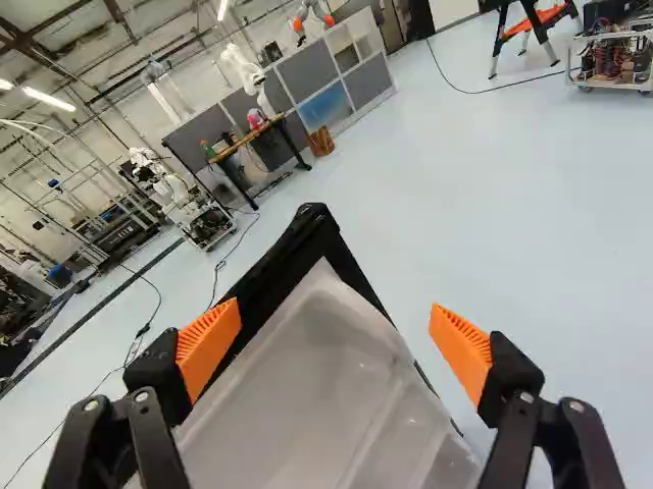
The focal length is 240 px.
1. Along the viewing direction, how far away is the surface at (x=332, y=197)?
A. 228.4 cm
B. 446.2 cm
A. 228.4 cm
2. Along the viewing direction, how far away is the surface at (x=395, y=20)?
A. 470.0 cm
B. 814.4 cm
B. 814.4 cm
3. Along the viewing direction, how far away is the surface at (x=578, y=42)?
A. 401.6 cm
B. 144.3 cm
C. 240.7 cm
B. 144.3 cm
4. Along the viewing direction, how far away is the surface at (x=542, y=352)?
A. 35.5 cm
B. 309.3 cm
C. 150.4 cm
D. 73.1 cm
D. 73.1 cm
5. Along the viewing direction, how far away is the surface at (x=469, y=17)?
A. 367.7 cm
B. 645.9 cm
B. 645.9 cm
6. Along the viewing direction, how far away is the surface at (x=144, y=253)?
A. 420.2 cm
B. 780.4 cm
A. 420.2 cm
